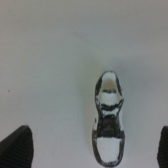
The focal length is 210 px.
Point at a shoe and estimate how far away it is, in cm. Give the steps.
Location: (108, 118)
Edges: (95, 119), (122, 119)
Size in the image = 122 − 95 = 27 px
Actual size ≈ 4.1 cm
Distance = focal length × actual size / size in the image = 210 × 4.1 / 27 = 31.9 cm
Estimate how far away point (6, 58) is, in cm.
44.6
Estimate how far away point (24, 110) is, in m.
0.397
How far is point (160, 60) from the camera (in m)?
0.415
